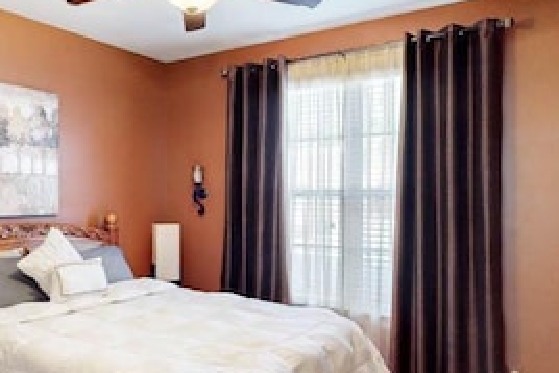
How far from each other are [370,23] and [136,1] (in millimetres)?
1682

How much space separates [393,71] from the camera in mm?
3922

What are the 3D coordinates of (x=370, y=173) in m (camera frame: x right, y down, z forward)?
(0.57, -0.08, 4.00)

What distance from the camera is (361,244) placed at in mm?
4015

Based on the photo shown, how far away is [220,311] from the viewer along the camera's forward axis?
2939mm

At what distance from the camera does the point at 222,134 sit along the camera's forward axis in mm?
4561

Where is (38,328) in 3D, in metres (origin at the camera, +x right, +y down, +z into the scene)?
(-1.18, 0.69, 2.33)

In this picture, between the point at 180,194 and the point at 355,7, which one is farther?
the point at 180,194

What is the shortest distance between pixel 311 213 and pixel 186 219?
3.88ft

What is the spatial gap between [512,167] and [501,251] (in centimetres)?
51

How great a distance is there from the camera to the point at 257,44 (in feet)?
14.5

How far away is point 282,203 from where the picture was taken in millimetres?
4228

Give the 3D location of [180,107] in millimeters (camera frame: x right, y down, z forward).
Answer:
(-956, -731, 4772)

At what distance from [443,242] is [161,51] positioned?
2702 mm

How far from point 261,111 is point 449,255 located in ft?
5.55

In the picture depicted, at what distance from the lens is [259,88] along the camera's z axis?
4305 millimetres

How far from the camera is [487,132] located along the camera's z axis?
3.57m

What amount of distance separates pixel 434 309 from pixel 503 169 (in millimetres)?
963

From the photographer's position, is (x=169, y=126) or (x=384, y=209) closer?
(x=384, y=209)

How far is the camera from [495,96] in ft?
11.8

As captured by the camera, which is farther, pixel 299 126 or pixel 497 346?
pixel 299 126
